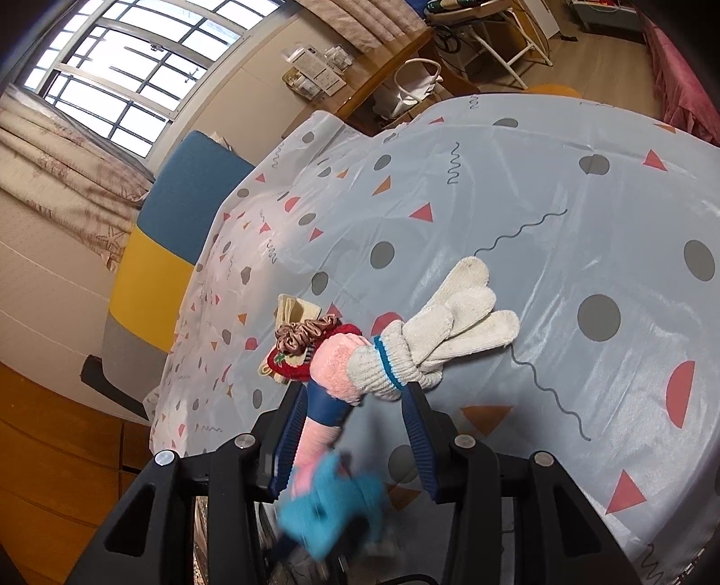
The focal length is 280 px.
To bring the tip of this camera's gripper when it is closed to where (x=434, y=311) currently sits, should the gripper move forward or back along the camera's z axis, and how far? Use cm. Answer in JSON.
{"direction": "forward", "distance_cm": 4.6}

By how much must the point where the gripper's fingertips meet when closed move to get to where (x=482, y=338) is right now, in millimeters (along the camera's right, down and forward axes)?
(77, -22, 25)

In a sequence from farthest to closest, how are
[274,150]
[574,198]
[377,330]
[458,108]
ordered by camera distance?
[274,150]
[458,108]
[377,330]
[574,198]

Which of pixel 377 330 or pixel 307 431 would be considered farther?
pixel 377 330

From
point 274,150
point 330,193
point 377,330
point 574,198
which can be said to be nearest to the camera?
point 574,198

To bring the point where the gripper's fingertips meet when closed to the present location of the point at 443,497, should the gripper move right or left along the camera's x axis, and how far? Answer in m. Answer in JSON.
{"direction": "right", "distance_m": 0.024}

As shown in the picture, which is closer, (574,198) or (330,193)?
(574,198)

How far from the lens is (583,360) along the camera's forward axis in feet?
0.398

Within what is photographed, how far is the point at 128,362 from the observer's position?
34.15 inches

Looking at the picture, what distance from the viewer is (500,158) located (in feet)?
0.685

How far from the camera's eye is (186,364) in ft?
2.293

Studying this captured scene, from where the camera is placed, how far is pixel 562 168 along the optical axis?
16.0 cm

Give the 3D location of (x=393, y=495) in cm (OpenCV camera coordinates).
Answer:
(3.0, 13.6, 17.5)

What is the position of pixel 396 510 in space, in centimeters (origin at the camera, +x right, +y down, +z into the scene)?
(3.2, 14.6, 16.7)

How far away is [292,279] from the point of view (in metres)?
0.366

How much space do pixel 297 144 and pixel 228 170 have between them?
0.320 metres

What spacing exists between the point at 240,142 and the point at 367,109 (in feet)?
1.817

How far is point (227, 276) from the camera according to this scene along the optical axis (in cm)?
47.9

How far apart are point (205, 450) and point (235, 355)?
20.3cm

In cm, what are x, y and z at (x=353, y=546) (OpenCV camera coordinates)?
(0.0, 14.6, 12.9)

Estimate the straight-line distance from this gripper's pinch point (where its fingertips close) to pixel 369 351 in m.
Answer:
0.057

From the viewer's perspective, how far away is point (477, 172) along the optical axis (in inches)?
8.84

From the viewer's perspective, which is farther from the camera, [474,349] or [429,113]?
[429,113]

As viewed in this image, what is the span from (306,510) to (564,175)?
32.6 centimetres

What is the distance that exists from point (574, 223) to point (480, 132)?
0.165m

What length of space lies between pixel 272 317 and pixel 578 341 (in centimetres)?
36.5

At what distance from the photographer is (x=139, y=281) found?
0.764 meters
